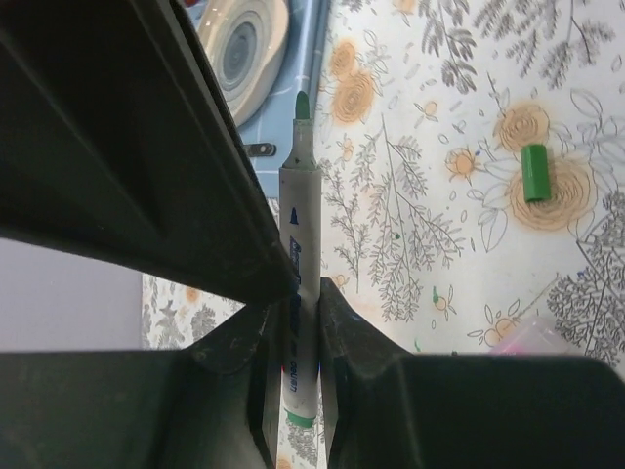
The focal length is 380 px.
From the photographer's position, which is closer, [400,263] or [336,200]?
[400,263]

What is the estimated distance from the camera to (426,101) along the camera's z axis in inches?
10.44

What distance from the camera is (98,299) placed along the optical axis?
1.940 feet

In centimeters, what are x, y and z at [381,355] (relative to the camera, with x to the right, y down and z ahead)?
(1.5, 2.3, 7.4)

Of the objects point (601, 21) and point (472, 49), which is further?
point (472, 49)

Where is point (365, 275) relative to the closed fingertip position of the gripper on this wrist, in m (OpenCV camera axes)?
(0.047, 0.010, 0.142)

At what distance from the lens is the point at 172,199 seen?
8.0 cm

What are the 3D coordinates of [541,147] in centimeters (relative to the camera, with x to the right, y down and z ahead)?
(12.7, -4.9, 20.4)

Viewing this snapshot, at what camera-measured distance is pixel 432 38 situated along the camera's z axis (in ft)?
0.871

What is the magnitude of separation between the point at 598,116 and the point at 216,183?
0.206 m

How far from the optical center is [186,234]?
3.29 inches

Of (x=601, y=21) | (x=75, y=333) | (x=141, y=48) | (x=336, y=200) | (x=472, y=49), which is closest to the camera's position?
(x=141, y=48)

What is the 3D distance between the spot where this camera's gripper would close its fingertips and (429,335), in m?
0.137

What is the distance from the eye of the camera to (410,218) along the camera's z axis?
26.6 cm

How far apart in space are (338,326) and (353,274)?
21.0cm

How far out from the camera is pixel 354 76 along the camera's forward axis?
317 mm

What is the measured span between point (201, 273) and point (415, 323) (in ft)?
0.657

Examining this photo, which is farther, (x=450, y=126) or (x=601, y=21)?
(x=450, y=126)

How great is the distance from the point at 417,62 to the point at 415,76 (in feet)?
0.035

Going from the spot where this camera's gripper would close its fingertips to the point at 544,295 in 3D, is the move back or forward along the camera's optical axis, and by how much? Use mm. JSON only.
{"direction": "forward", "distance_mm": 52}

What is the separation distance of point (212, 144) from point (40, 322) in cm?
59.6

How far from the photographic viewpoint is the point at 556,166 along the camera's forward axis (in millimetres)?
203

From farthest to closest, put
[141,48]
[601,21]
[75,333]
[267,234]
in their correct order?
1. [75,333]
2. [601,21]
3. [267,234]
4. [141,48]

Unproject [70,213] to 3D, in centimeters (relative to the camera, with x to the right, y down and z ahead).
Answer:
(-4.8, -0.5, 7.7)

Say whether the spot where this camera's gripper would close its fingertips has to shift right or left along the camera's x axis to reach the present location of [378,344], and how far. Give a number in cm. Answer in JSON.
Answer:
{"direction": "right", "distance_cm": 1.7}

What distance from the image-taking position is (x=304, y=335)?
0.116 m

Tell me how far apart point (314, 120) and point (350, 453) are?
1.047 feet
